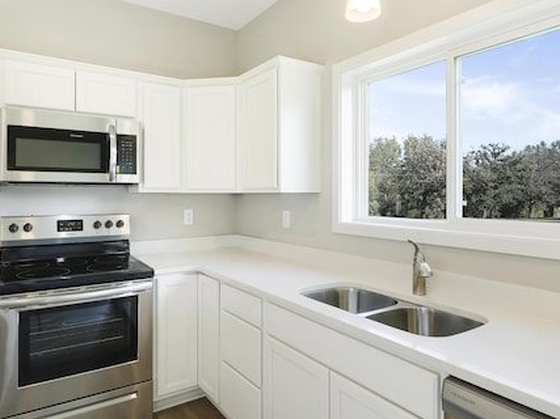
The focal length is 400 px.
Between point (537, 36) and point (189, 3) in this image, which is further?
point (189, 3)

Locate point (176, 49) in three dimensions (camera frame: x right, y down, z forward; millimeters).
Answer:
(-840, -1296, 3177)

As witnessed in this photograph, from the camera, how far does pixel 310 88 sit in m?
2.54

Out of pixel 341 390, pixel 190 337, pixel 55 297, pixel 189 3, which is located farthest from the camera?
pixel 189 3

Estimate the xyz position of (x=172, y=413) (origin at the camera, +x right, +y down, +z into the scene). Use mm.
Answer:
(-681, 1284, 2489)

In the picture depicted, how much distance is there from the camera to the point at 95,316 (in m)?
2.20

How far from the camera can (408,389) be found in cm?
126

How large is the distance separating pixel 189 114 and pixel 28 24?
3.91ft

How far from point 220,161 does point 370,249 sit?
4.16 feet

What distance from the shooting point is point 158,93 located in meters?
2.76

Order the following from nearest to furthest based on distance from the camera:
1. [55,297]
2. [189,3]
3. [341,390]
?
[341,390] < [55,297] < [189,3]

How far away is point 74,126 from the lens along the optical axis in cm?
240

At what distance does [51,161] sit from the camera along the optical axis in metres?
2.34

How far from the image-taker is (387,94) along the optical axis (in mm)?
2357

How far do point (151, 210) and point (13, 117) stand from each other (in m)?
1.11

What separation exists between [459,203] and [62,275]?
212cm

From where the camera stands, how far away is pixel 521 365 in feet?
3.70

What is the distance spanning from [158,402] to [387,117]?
2.26m

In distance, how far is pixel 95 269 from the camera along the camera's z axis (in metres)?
2.34

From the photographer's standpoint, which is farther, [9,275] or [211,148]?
[211,148]

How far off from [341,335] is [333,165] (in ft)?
4.05

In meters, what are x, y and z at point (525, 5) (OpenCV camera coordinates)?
(0.94, -0.78, 1.57)

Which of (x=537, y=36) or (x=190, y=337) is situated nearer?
(x=537, y=36)
